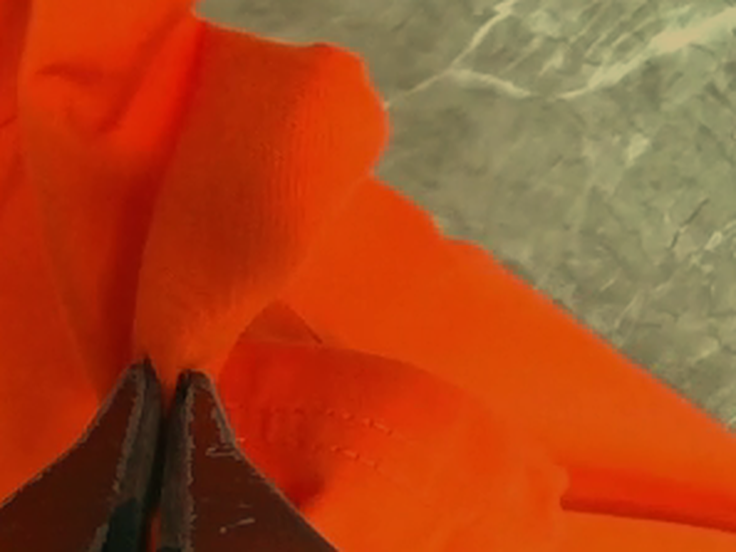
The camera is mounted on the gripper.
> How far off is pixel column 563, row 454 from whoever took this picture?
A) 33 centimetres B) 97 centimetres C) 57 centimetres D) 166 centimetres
A
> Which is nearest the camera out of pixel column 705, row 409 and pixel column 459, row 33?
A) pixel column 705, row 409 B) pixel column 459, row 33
B
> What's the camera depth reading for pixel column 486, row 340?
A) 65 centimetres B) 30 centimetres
B
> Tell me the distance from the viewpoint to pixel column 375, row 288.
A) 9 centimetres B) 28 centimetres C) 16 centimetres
B
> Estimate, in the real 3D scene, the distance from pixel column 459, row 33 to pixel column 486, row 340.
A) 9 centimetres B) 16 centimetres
A
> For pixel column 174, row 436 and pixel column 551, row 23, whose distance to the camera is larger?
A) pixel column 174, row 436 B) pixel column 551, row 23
B
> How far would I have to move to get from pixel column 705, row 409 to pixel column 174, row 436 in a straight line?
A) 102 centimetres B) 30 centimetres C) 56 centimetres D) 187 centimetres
B
